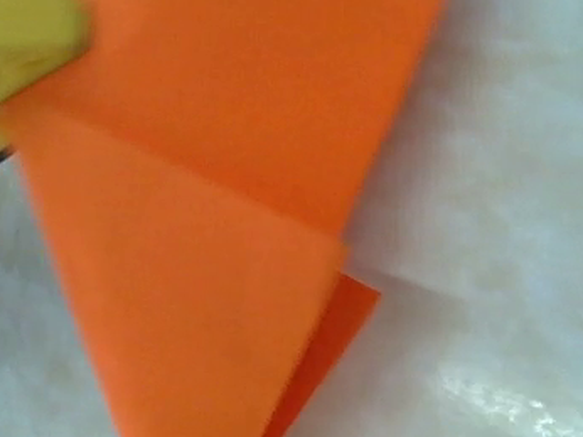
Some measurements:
(1) How far does the camera sit from pixel (422, 343)? Measure in centimetres. Number only.
Solution: 18.3
(2) What's the range from the camera to pixel (445, 289)? Measure in centimetres. Number only.
Solution: 18.6
(3) farther from camera: pixel (379, 258) or pixel (64, 196)?
Solution: pixel (379, 258)
(4) distance from camera to pixel (310, 51)? Measure in centimetres. Number only.
Solution: 17.3
